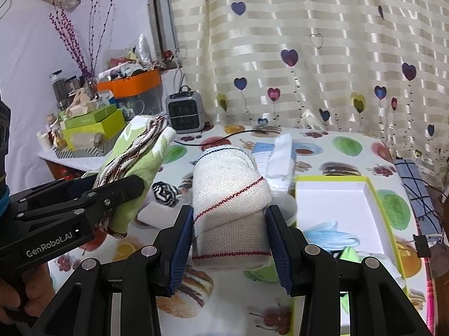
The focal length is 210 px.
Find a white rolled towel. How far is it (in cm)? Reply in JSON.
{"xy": [229, 202], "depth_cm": 10.7}
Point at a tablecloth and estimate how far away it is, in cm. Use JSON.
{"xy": [346, 149], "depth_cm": 48.2}
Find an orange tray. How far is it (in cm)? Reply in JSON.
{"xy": [131, 84], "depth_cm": 72.7}
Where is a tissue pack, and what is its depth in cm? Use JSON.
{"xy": [280, 155], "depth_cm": 34.7}
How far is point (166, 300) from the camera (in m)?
0.224
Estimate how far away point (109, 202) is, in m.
0.129
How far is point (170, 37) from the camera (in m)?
0.835
